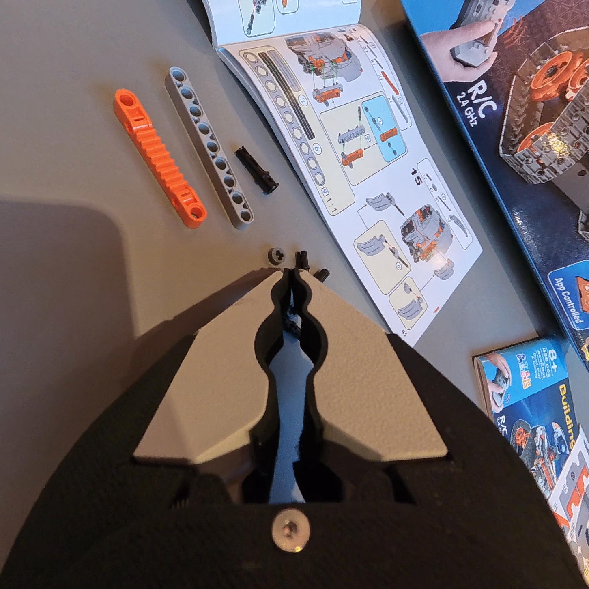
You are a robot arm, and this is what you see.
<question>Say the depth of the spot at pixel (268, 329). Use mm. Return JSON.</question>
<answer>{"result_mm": 102}</answer>
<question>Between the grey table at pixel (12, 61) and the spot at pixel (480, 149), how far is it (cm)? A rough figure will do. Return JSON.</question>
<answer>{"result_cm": 26}</answer>
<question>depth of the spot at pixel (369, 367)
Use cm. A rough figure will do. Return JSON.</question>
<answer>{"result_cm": 8}</answer>
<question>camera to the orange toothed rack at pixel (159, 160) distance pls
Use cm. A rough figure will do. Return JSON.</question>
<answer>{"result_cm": 13}</answer>
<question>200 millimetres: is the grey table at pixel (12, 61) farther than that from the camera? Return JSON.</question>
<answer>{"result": false}</answer>
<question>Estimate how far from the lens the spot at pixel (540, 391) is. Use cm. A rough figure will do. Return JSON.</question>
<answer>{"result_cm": 25}</answer>
